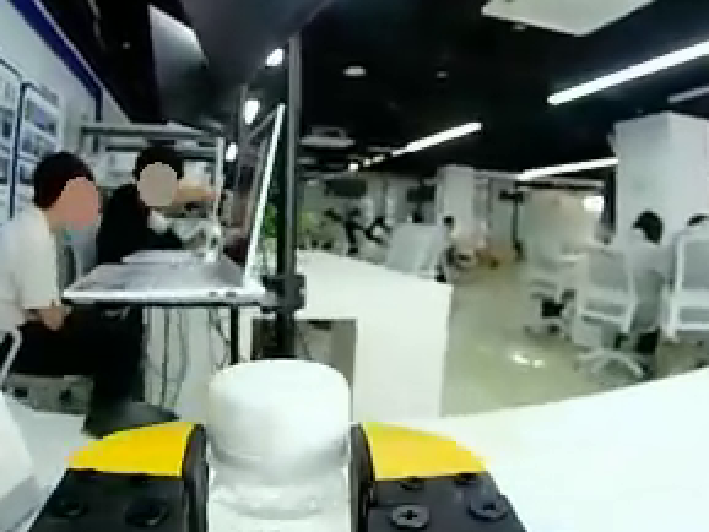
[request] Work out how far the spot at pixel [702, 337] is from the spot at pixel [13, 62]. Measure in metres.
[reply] 4.37
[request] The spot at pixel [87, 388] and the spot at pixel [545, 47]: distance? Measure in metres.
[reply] 4.38
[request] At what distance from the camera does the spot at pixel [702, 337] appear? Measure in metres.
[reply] 2.31
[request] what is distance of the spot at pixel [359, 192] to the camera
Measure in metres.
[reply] 5.11
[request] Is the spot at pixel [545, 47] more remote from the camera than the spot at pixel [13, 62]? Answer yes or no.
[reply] Yes
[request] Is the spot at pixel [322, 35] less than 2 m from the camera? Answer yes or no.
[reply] No
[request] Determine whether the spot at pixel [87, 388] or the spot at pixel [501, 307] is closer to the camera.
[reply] spot at pixel [87, 388]
